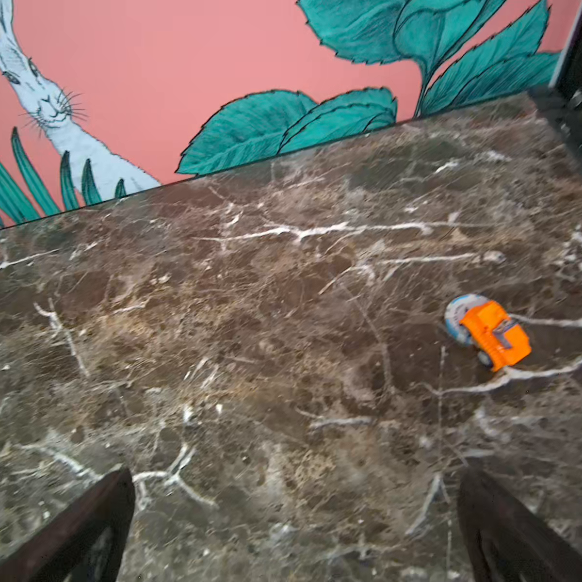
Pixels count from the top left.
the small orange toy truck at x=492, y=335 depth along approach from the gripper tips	13.7 cm.
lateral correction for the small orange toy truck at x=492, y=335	Right.
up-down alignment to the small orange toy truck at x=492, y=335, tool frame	3.8 cm down.
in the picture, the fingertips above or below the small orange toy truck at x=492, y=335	Below.
